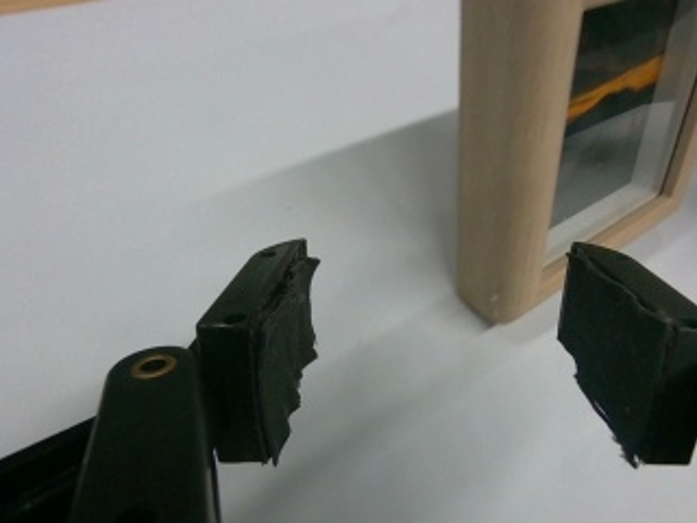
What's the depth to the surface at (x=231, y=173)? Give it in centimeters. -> 21.5cm
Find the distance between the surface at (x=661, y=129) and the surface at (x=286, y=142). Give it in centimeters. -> 16.7cm
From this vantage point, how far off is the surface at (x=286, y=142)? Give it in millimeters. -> 229mm
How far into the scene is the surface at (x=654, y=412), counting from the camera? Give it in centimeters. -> 7.0cm
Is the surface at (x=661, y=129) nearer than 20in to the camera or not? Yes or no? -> yes
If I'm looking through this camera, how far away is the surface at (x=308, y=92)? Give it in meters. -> 0.251m
